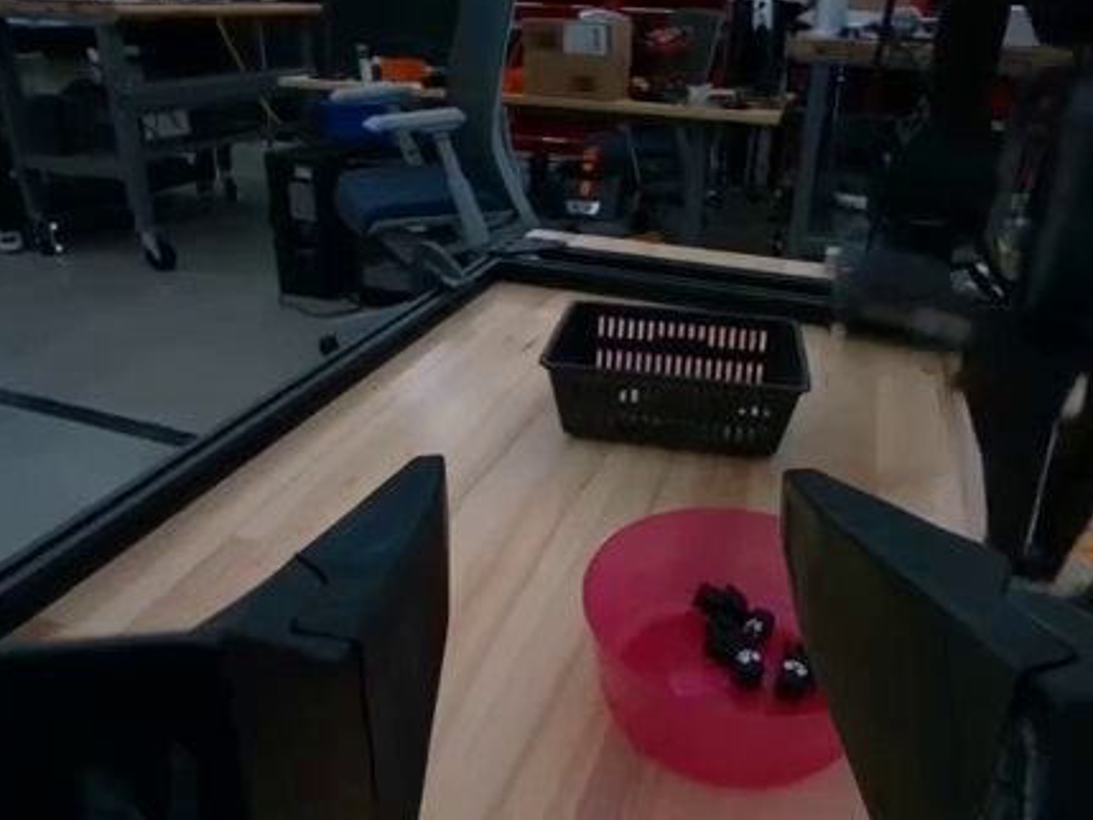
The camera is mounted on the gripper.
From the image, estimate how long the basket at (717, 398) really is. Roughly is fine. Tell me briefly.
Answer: around 15 centimetres
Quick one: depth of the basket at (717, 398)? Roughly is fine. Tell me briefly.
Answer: Roughly 48 centimetres from the viewpoint.
